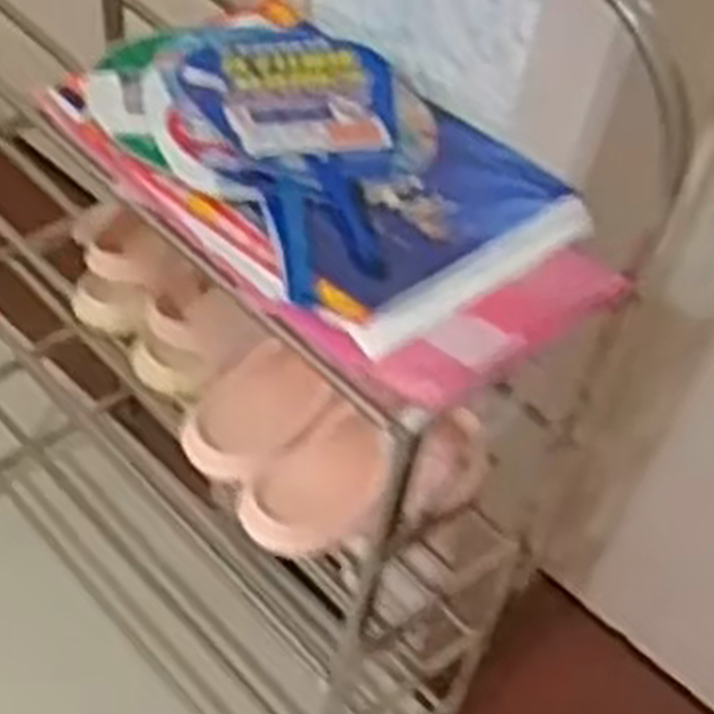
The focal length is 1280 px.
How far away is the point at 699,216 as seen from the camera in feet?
4.08

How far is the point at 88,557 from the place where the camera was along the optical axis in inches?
60.09

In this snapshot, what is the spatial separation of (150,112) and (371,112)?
0.559 feet

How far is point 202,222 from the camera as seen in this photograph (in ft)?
2.92

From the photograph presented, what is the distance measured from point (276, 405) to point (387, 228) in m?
0.16

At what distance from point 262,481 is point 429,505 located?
12.6cm

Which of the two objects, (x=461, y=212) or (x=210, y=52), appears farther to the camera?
(x=210, y=52)

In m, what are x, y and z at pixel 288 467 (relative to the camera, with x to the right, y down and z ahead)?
(-0.051, 0.082, 0.938)

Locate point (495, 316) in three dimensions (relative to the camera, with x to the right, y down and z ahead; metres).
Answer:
(0.091, -0.025, 0.875)

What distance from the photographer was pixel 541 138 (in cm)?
101.0

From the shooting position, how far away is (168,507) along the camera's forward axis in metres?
1.50

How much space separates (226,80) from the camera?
3.327 ft

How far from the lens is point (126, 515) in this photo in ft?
4.96

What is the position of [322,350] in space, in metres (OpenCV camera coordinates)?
(-0.023, -0.003, 0.831)

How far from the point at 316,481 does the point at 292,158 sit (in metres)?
0.24

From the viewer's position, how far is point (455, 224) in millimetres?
930

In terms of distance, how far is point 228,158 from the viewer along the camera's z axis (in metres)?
0.94

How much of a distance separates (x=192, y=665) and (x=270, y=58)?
2.422ft

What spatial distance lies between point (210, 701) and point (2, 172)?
63.3cm

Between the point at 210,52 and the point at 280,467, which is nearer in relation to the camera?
the point at 280,467
